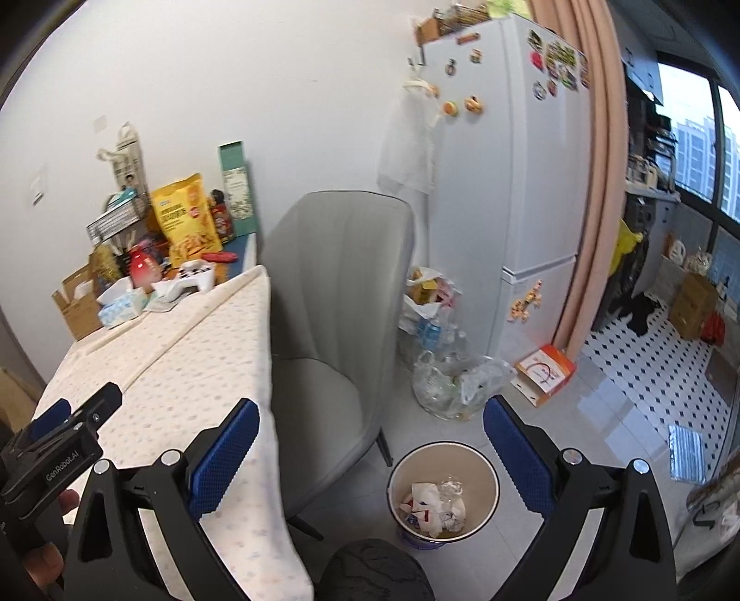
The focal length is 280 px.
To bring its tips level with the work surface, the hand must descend 18.2 centimeters.
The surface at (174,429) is 0.0 centimeters above the work surface.
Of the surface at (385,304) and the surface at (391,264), the surface at (385,304) is lower.
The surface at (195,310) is 2.3 centimeters above the work surface.
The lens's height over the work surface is 28.7 centimeters.
